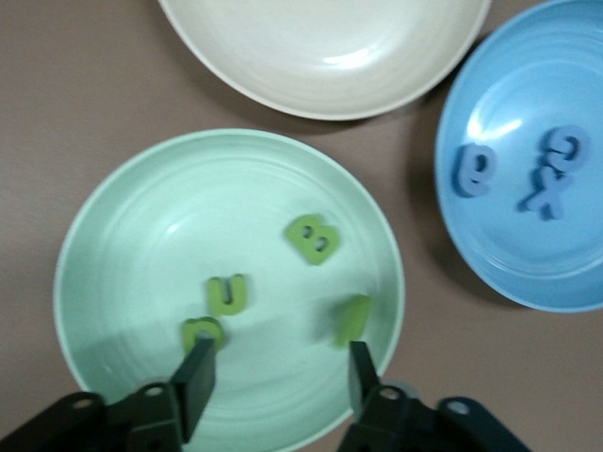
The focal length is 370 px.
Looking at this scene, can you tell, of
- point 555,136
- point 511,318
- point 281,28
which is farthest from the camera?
point 511,318

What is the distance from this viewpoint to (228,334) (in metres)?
0.234

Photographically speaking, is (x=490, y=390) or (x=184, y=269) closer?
(x=184, y=269)

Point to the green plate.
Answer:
(85, 245)

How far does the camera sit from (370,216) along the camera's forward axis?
0.220 meters

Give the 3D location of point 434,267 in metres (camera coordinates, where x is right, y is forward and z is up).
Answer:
(0.091, 0.255, -0.027)

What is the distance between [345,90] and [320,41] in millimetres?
35

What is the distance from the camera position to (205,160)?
21.1cm

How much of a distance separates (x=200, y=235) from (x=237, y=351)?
0.259 feet

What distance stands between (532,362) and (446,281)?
9.9 cm

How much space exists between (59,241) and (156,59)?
0.410ft

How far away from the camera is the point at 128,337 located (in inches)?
8.82

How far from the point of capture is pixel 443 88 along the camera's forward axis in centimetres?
24.1

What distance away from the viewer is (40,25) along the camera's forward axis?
0.678 ft

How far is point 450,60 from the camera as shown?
21.1 centimetres

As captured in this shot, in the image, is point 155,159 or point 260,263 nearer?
point 155,159

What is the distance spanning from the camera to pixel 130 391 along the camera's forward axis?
220mm

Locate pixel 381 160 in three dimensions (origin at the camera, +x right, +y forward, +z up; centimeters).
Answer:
(5.1, 24.2, 4.6)
